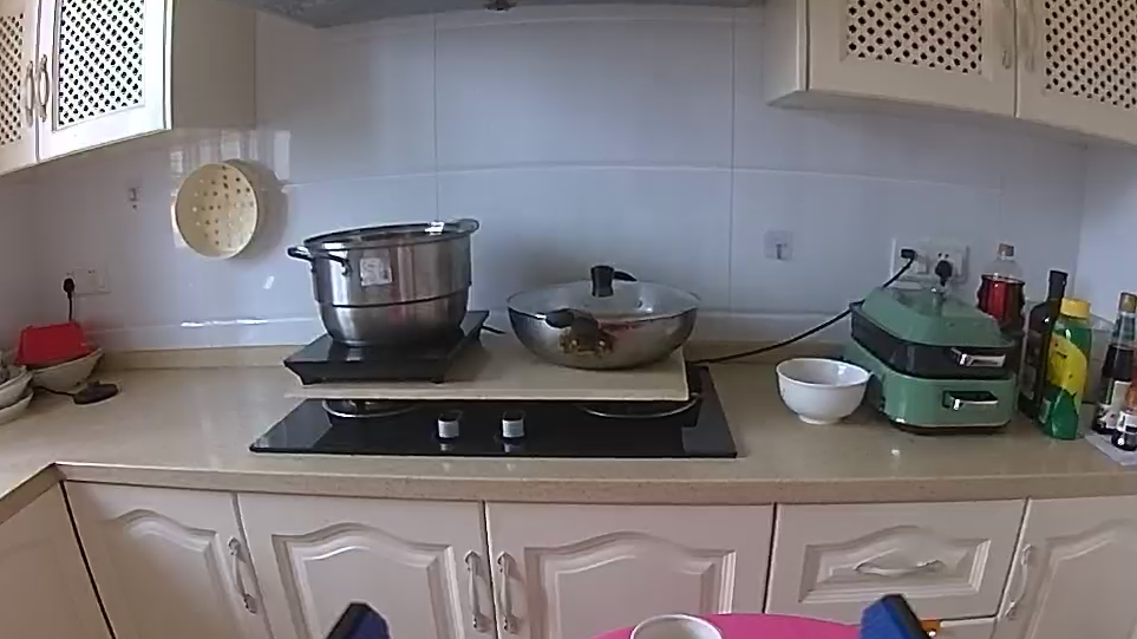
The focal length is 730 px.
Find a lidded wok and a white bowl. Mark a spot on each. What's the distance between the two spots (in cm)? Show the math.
Lidded wok: pixel (602, 321), depth ≈ 107.1 cm
White bowl: pixel (822, 389), depth ≈ 111.8 cm
Offset across the image ≈ 35.8 cm
Depth offset = 111.8 - 107.1 = 4.7 cm
Straight-line distance = √(offset across the image² + depth offset²) = √(35.8² + 4.7²) = 36.1 cm
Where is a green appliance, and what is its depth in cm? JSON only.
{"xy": [941, 363], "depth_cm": 106.1}
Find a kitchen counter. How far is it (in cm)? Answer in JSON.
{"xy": [142, 443], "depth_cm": 108.6}
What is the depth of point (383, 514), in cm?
101.7
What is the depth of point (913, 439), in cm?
111.1
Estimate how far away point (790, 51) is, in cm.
106.9
